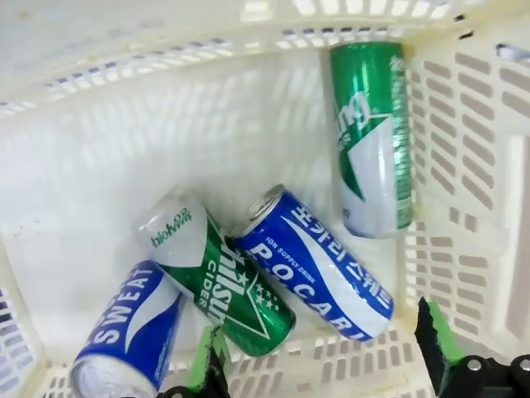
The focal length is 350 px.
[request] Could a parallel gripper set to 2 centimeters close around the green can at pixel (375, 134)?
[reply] No
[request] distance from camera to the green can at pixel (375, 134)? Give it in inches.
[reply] It's about 9 inches away.
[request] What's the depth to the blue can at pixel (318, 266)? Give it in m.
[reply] Its depth is about 0.23 meters.
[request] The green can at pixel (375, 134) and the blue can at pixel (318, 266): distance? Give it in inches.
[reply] Close to 4 inches.
